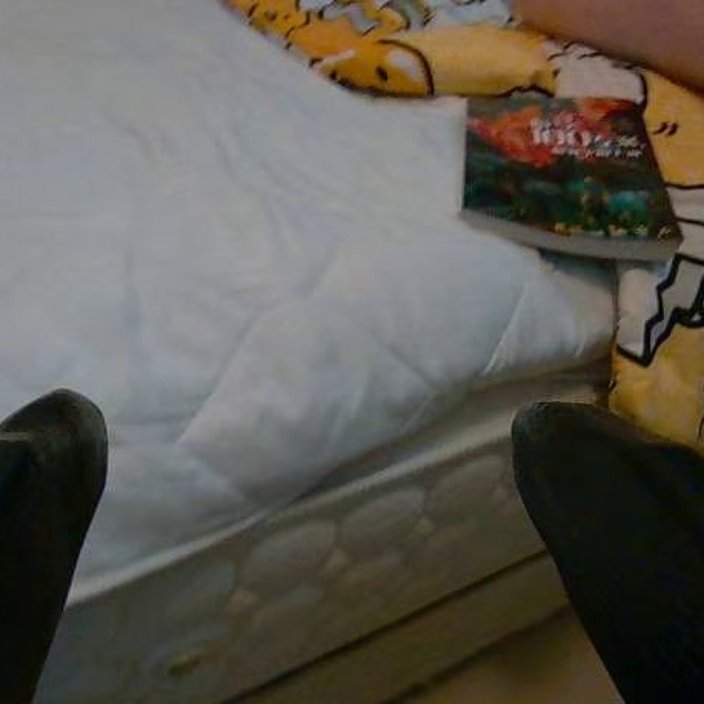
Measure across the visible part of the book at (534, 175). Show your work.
Real size ~ 14.5 cm
Endpoints: (464, 173), (662, 180)
Apparent size = sqrt((662 - 464)**2 + (180 - 173)**2) = 198 px
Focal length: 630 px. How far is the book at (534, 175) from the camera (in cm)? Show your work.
Distance from the camera = focal length * real size / apparent size = 630 * 14.5 / 198 = 46.1 cm
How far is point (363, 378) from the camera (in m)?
0.36
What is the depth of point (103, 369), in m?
0.32
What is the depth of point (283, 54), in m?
0.67
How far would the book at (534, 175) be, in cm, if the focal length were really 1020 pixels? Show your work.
Distance from the camera = focal length * real size / apparent size = 1020 * 14.5 / 198 = 74.7 cm
